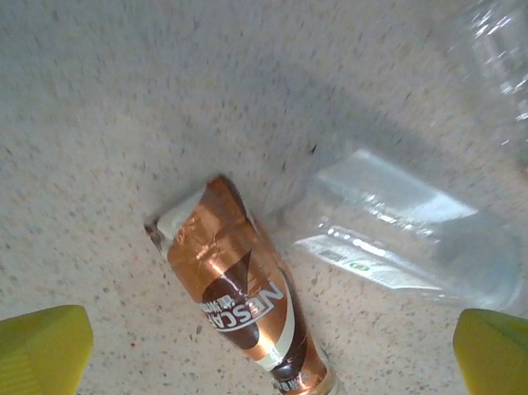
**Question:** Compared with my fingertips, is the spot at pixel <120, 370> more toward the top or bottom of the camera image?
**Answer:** bottom

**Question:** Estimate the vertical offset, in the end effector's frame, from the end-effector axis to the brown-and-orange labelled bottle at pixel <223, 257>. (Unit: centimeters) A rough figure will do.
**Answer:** down: 4 cm

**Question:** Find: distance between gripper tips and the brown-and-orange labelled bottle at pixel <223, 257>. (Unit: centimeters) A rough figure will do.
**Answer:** 10 cm

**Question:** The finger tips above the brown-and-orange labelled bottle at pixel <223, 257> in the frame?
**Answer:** no

